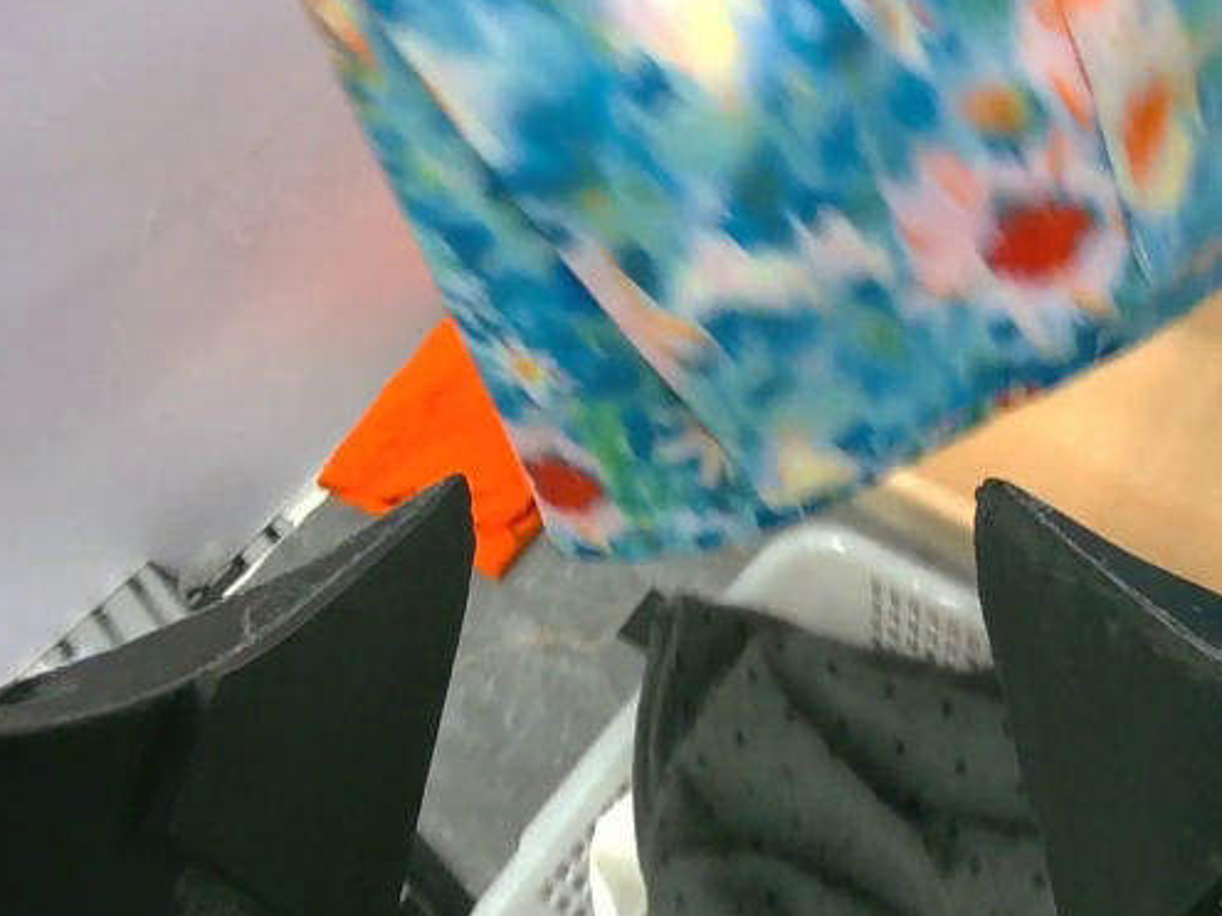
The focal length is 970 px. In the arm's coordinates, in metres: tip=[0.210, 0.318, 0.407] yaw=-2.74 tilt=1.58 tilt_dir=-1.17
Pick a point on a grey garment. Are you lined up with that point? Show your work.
Grey garment: pixel (833, 806)
Spot straight below the gripper: (917, 884)
Offset right in the picture ≈ -0.025 m
Offset up in the picture ≈ 0.026 m
Picture right, in the arm's axes = (cos(yaw), sin(yaw)) = (cos(-2.74), sin(-2.74)) = (-0.920, -0.391)
Picture up, in the arm's axes = (-sin(yaw), cos(yaw)) = (0.391, -0.920)
Move = offset right × picture right + offset up × picture up = -0.025 × (-0.920, -0.391) + 0.026 × (0.391, -0.920) = (0.033, -0.014) m
Target = tip + move = (0.210, 0.318) + (0.033, -0.014) = (0.243, 0.304) m
Distance to move = √(0.033² + (-0.014)²) = 0.036 m
Lined up (within 0.02 m)? 0.036 ≥ 0.02, so no
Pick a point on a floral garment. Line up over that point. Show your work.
Floral garment: pixel (813, 109)
Spot straight below the gripper: (917, 884)
Offset right in the picture ≈ 0.024 m (as if seen from straight overhead; perspective puts the point's pixel left of the landing spot)
Offset up in the picture ≈ 0.060 m
Picture right, in the arm's axes = (cos(yaw), sin(yaw)) = (cos(-2.74), sin(-2.74)) = (-0.920, -0.391)
Picture up, in the arm's axes = (-sin(yaw), cos(yaw)) = (0.391, -0.920)
Move = offset right × picture right + offset up × picture up = 0.024 × (-0.920, -0.391) + 0.060 × (0.391, -0.920) = (0.001, -0.065) m
Target = tip + move = (0.210, 0.318) + (0.001, -0.065) = (0.211, 0.253) m
Distance to move = √(0.001² + (-0.065)²) = 0.065 m
Lined up to begin with (within 0.02 m)? 0.065 ≥ 0.02, so no
